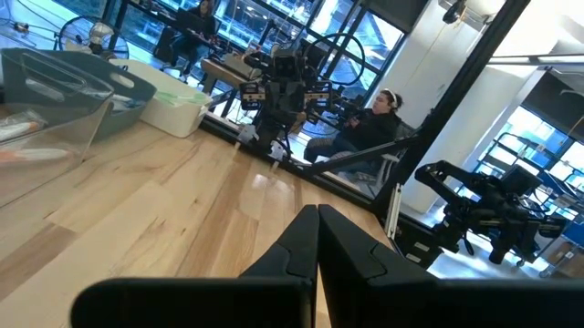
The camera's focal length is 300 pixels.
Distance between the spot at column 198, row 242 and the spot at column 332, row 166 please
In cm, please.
Roughly 47.1cm in a straight line.
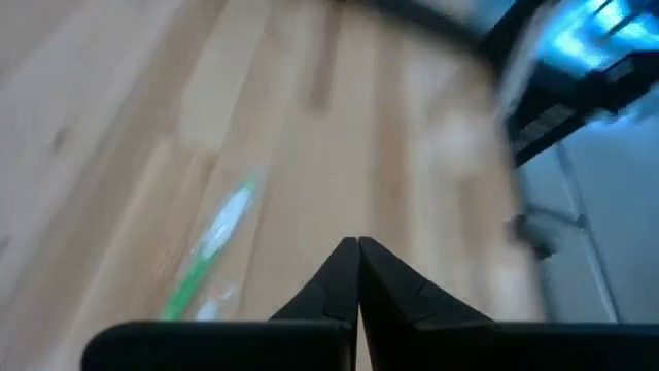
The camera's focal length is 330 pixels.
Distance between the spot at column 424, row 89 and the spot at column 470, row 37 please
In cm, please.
Roughly 15.5cm in a straight line.
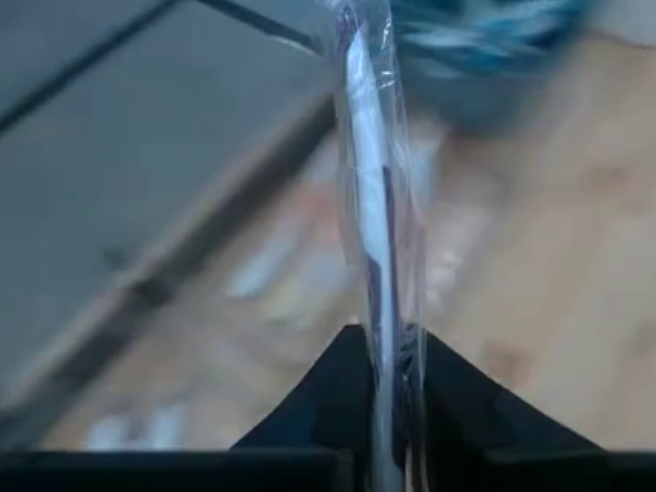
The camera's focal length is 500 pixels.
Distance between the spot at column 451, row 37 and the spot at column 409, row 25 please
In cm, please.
Roughly 3.4cm in a straight line.
